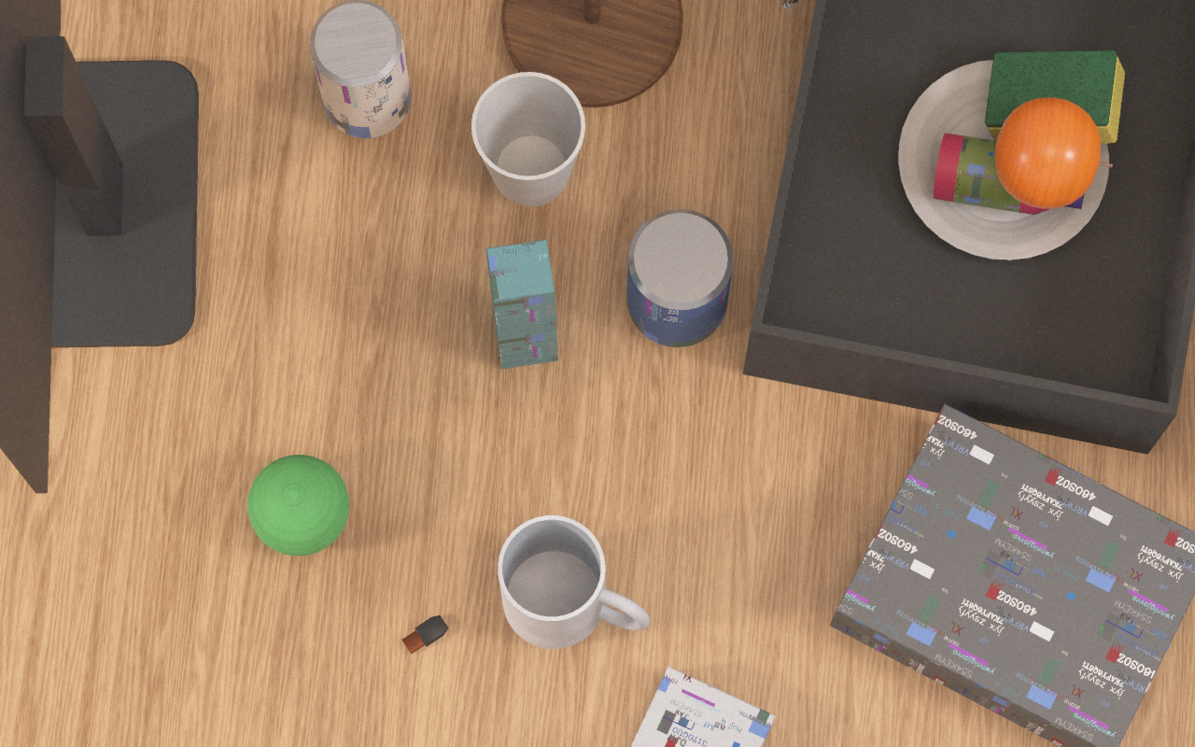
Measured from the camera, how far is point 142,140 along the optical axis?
7.815 ft

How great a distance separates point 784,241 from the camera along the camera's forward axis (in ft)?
7.774

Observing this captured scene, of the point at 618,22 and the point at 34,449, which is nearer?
the point at 34,449

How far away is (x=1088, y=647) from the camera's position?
2233mm

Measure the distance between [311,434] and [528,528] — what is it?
0.211 metres

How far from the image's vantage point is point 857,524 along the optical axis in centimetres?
231.9

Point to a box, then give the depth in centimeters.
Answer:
[523, 303], 218.8 centimeters

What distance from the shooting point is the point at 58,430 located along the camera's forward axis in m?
2.337

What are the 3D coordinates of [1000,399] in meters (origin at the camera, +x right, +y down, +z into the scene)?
(0.285, 0.018, 2.269)

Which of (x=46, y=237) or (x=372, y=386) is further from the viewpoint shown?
(x=372, y=386)

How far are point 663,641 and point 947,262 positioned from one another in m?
0.352

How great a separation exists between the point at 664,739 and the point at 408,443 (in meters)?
0.289

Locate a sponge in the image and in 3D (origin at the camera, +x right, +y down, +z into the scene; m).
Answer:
(1060, 80), at (0.336, -0.213, 2.329)

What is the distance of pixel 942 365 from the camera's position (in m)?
2.225

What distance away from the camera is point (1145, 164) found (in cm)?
238.4

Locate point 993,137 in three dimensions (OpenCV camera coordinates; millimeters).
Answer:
(291, -173, 2357)

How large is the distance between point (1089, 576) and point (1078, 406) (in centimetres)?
11.9

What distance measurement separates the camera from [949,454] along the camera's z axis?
7.441ft

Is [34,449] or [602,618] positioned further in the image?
[602,618]
